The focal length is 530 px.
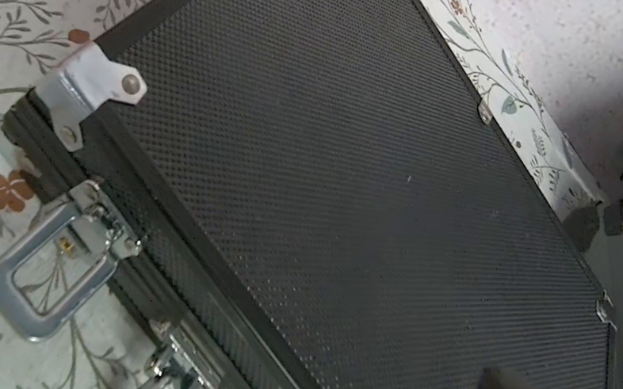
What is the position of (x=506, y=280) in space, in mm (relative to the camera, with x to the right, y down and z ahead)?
(93, 37, 289)

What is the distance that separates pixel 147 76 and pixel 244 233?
5.6 centimetres

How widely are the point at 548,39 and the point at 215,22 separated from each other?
425mm

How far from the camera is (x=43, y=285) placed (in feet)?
0.596

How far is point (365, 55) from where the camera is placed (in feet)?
0.792

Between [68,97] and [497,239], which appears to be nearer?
[68,97]

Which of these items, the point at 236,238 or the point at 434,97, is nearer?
the point at 236,238

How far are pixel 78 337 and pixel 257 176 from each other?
8.2 cm

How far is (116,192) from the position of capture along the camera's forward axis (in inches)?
6.25

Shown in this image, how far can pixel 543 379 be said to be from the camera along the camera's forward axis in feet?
0.954

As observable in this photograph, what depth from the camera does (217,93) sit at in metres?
0.175

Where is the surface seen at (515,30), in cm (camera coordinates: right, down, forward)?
(18.4, -14.4, 50.1)

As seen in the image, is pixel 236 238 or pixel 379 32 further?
pixel 379 32

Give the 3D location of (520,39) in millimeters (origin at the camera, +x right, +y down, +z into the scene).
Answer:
(189, -137, 506)

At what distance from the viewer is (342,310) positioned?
19.8cm

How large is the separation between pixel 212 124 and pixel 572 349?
247 mm

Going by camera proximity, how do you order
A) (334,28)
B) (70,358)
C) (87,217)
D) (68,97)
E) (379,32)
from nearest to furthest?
(68,97) < (87,217) < (70,358) < (334,28) < (379,32)

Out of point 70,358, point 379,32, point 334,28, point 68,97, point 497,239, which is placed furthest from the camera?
point 497,239

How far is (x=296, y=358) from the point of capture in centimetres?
18.0

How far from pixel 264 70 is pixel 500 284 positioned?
16.1 centimetres

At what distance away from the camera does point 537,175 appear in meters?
0.456

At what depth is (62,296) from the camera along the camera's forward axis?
17.2 centimetres

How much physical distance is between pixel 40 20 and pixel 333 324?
15.5cm
